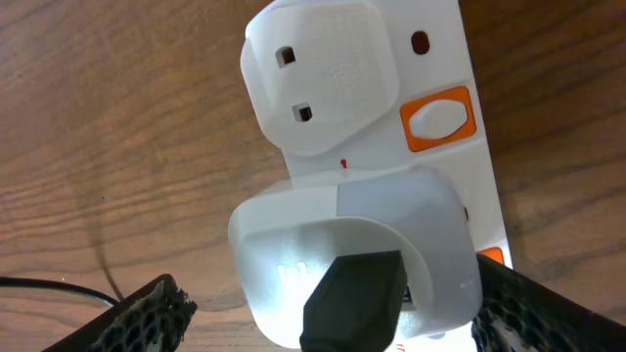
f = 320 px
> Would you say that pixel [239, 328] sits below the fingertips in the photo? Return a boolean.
True.
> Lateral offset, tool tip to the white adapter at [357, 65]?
I'd say 0.014 meters to the right.
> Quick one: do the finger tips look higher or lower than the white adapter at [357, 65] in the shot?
The finger tips are lower in the shot.
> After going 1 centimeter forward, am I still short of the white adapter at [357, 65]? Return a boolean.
true
